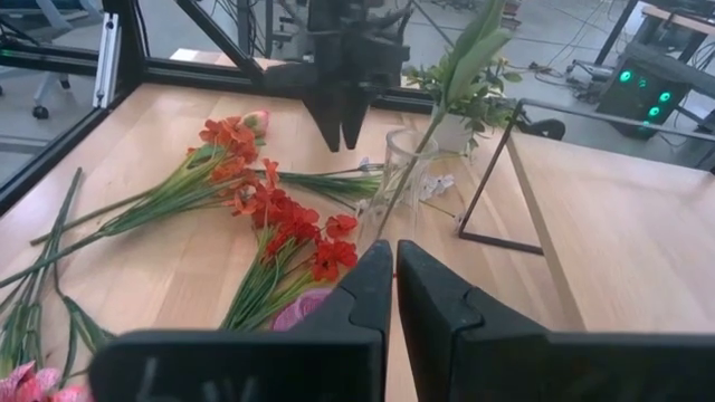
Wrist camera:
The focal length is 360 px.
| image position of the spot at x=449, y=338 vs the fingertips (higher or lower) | lower |
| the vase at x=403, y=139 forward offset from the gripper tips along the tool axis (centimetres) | 23.2 |
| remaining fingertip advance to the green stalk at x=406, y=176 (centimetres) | 21.4 |
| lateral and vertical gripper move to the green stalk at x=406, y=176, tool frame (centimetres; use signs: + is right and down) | [3.3, 3.9] |
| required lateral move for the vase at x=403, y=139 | right |
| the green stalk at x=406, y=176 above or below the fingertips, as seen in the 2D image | above |
